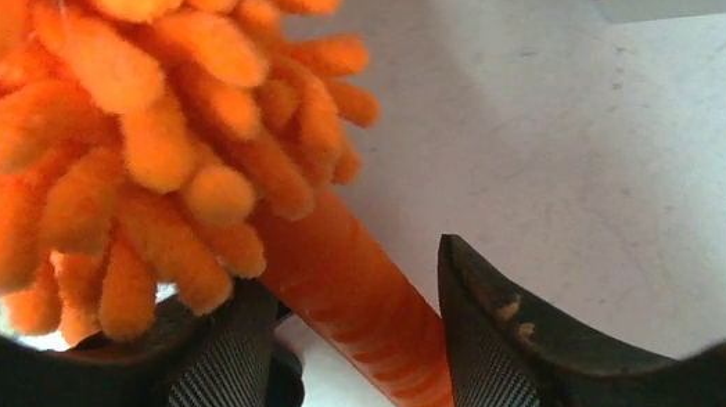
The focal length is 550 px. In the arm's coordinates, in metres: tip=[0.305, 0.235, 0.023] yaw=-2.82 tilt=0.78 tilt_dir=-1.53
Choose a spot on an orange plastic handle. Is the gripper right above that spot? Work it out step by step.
Orange plastic handle: pixel (370, 319)
Where the gripper would land: (361, 244)
Error right in the picture ≈ -0.004 m
Error up in the picture ≈ -0.012 m
Picture right, in the arm's axes = (cos(yaw), sin(yaw)) = (cos(-2.82), sin(-2.82)) = (-0.949, -0.316)
Picture up, in the arm's axes = (-sin(yaw), cos(yaw)) = (0.316, -0.949)
Move = error right × picture right + error up × picture up = -0.004 × (-0.949, -0.316) + (-0.012) × (0.316, -0.949) = (0.000, 0.013) m
Target = tip + move = (0.305, 0.235) + (0.000, 0.013) = (0.305, 0.248) m
Length of the move = √(0.000² + 0.013²) = 0.013 m
Lined up (within 0.02 m)? 0.013 < 0.02, so yes
